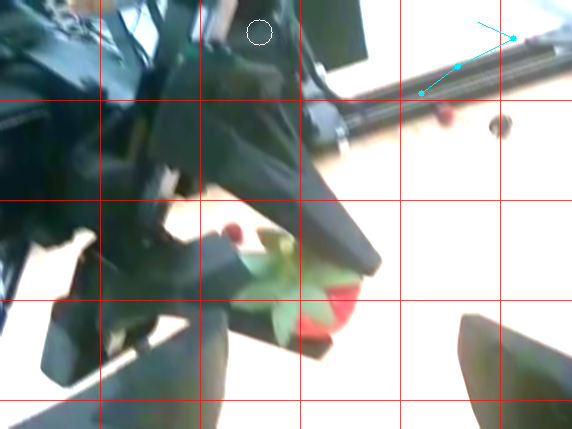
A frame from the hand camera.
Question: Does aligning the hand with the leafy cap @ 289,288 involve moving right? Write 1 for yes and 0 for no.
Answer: 0

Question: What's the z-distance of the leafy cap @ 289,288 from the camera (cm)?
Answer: 16.0 cm

